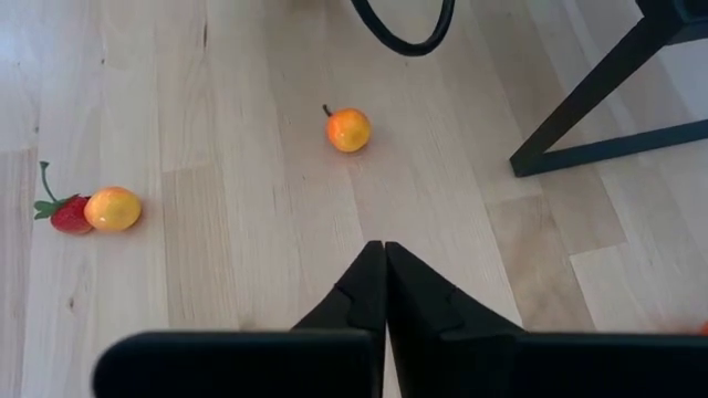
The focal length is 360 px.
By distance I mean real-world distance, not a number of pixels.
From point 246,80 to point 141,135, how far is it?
94mm

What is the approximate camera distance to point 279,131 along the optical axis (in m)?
0.285

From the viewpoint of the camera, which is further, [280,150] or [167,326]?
[280,150]

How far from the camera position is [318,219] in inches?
10.35

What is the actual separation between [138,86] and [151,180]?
8.7 cm

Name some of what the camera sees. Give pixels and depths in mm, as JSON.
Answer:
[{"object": "small strawberry", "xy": [70, 213], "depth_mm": 246}]

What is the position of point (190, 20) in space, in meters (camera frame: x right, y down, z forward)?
(-0.143, -0.157, 0.317)

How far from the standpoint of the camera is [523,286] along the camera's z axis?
0.249 metres

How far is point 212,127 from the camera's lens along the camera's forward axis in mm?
285

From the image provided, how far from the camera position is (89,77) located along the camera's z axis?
0.980 feet

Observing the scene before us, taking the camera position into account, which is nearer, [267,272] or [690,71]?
[267,272]

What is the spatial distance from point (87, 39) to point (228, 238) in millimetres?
225

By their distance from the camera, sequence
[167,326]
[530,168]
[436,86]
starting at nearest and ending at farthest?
[167,326], [530,168], [436,86]

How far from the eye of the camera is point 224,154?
27.8 centimetres

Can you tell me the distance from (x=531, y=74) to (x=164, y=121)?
0.305m

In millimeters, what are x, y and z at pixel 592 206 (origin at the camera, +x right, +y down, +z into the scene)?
(180, 6, 267)

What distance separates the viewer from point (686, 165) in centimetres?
27.7

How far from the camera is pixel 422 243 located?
25.8 centimetres
